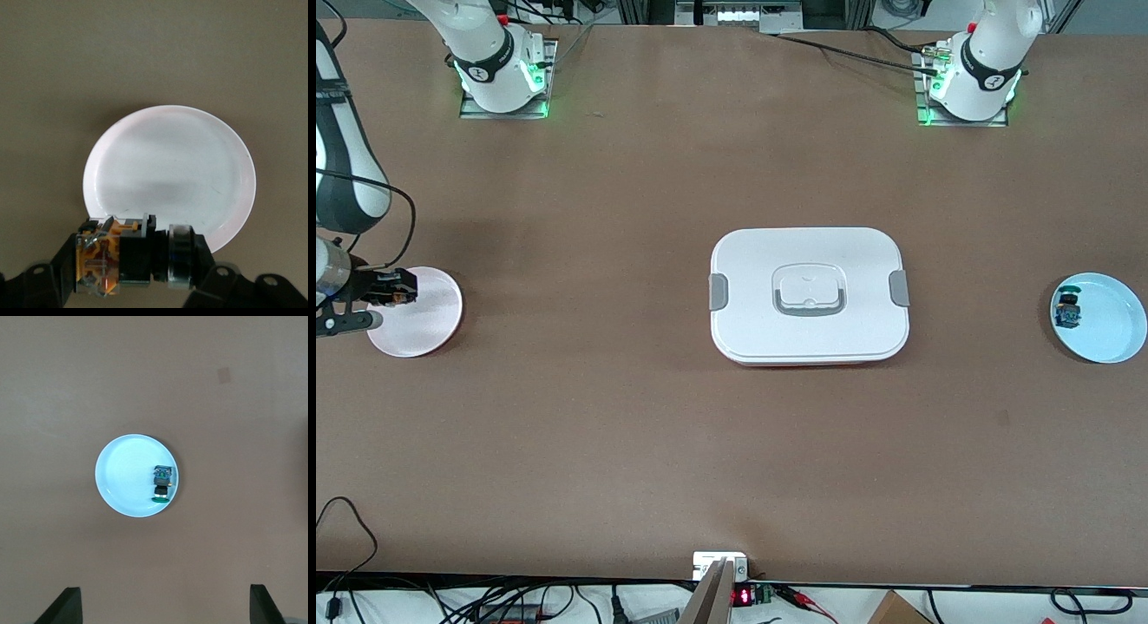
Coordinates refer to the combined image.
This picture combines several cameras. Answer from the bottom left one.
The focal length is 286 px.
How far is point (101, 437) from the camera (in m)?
0.623
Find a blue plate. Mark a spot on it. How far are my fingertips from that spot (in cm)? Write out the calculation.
Where the fingertips would meet: pixel (167, 590), depth ≈ 16.4 cm
Blue plate: pixel (120, 487), depth ≈ 64.0 cm
Ahead = object depth − fingertip depth = 64.0 − 16.4 = 47.6 cm
Right of the fingertips ≈ -13.4 cm
Down from the fingertips ≈ -5.2 cm
Straight-line distance = √(ahead² + right² + down²) = √(47.6² + (-13.4)² + (-5.2)²) = 49.7 cm
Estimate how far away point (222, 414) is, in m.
0.587
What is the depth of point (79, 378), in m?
0.600
